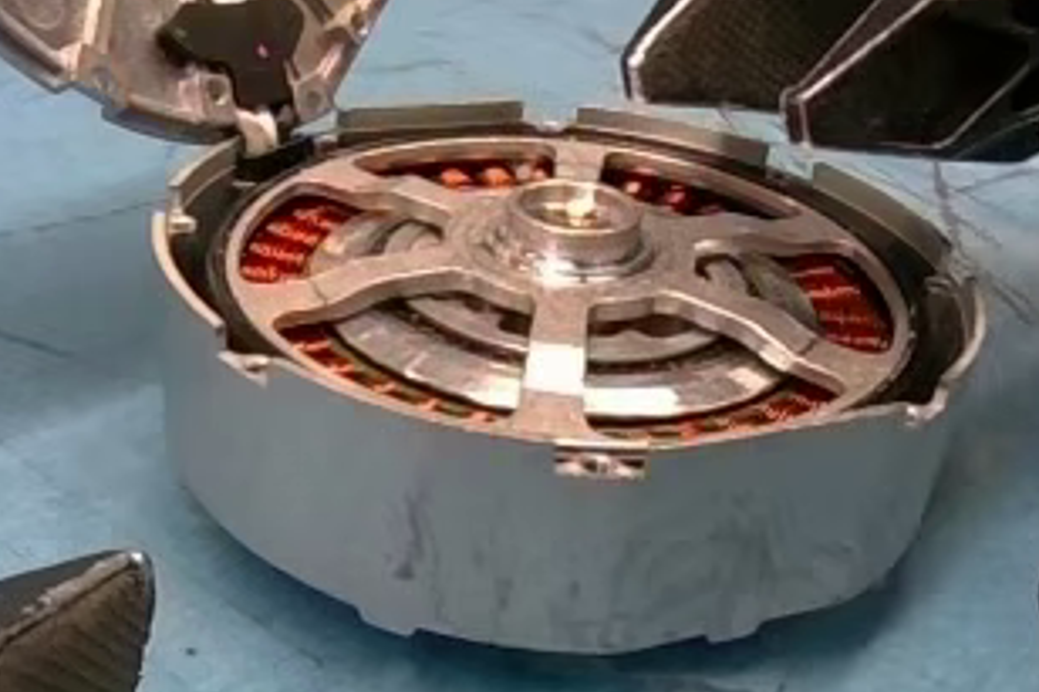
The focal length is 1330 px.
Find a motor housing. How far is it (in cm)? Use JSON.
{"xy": [544, 508], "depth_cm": 12.0}
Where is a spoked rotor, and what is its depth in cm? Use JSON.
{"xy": [565, 291], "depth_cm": 14.7}
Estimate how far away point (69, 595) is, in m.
0.090
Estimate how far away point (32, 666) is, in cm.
8.1
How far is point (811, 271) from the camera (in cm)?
16.3
